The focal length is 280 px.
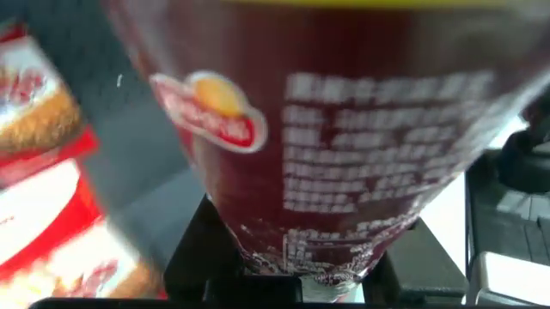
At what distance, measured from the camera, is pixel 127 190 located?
288mm

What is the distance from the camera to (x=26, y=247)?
9.25 inches

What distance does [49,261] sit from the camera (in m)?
0.238

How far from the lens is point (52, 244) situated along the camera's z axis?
247 mm

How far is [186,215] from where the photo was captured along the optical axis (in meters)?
0.279

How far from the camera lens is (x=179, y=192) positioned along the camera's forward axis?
0.296m

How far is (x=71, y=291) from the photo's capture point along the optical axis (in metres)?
0.221
